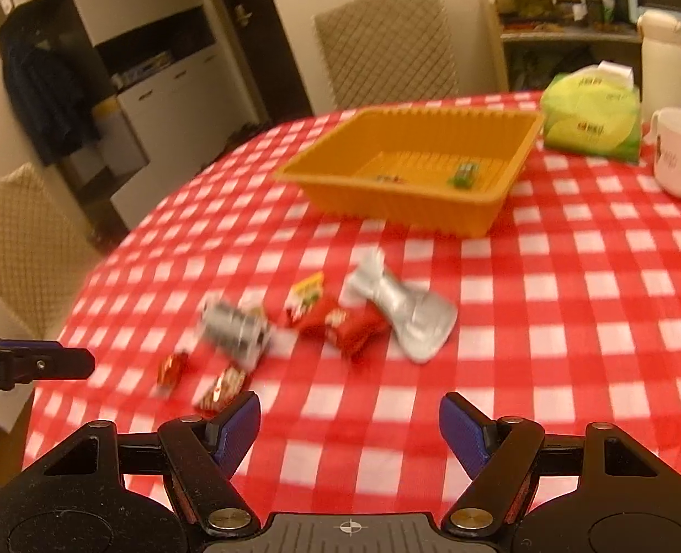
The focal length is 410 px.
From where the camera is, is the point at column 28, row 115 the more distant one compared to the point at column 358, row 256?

yes

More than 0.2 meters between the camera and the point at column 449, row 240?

yes

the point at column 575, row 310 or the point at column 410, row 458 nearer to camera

the point at column 410, row 458

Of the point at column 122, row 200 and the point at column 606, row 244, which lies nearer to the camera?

the point at column 606, row 244

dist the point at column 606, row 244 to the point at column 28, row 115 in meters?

2.484 meters

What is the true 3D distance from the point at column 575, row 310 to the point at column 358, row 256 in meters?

0.213 meters

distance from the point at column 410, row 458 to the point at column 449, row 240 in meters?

0.222 meters

